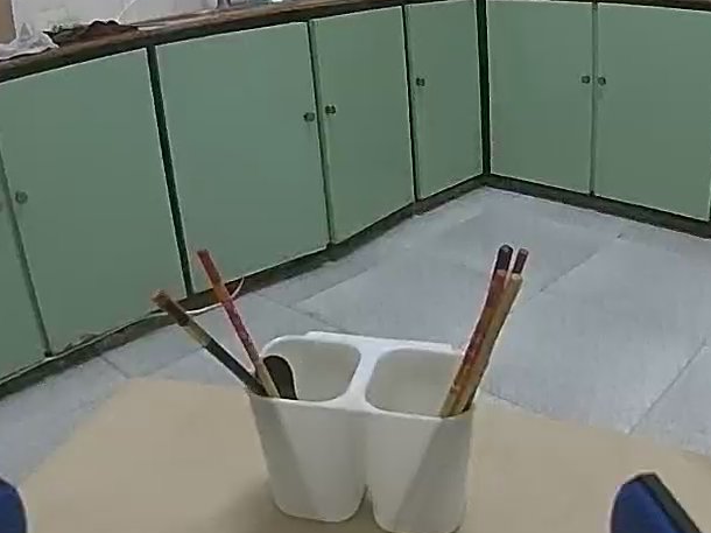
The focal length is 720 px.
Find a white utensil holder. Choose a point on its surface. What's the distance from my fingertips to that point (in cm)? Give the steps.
Where the fingertips would meet: at (325, 484), depth ≈ 12.9 cm
White utensil holder: at (365, 430), depth ≈ 44.6 cm
Forward = object depth − fingertip depth = 44.6 − 12.9 = 31.7 cm
Right of the fingertips ≈ 2.8 cm
Down from the fingertips ≈ 5.4 cm
Straight-line distance = √(forward² + right² + down²) = √(31.7² + 2.8² + 5.4²) = 32.3 cm
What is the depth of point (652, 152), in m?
2.177
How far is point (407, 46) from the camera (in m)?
2.255
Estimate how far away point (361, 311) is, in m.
1.904
